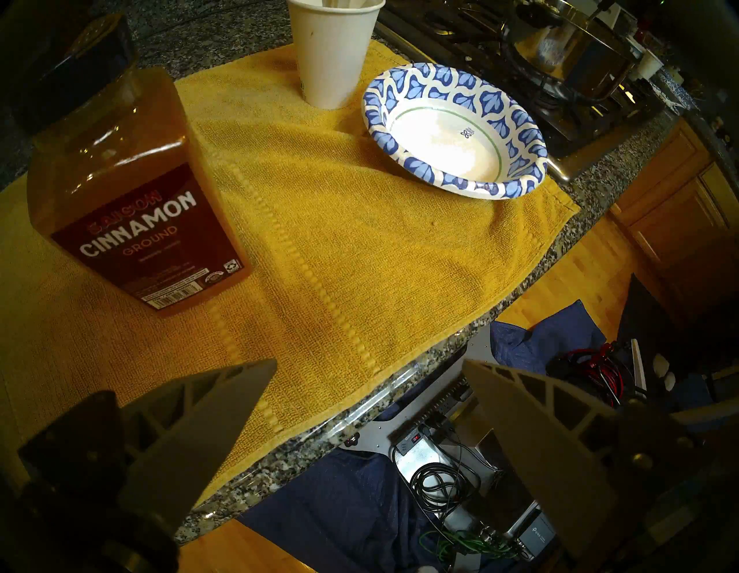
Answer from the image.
Q: So how far away from us is point (282,556) in this picture in cm? Roughly is fine.
A: 74
Q: What depth would a depth sensor at the camera report for point (399,456) in cm? Roughly is fine.
A: 86
Q: distance camera point (116,253)
Measure in cm. Roughly is fine.
A: 11
Q: How far off is point (519,125) from whoever took this picture in cm? Roughly is fine.
A: 27
Q: distance from camera to point (246,388) in cm? Roughly is fine.
A: 9
Q: How far into the scene is point (510,429), counting from the camera in cm? Roughly is fine.
A: 8
Q: How far is point (618,365) from me, looking through this camera in cm? Roughly is fine.
A: 92
